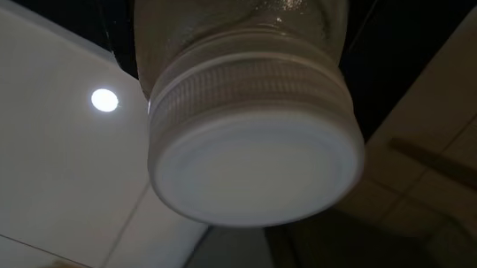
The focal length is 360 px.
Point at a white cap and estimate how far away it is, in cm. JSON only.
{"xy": [257, 141], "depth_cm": 6.1}
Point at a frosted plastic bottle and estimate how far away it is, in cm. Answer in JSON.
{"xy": [242, 1], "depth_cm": 6.3}
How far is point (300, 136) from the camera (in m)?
0.06
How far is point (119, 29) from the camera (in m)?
0.08
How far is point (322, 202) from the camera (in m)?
0.08
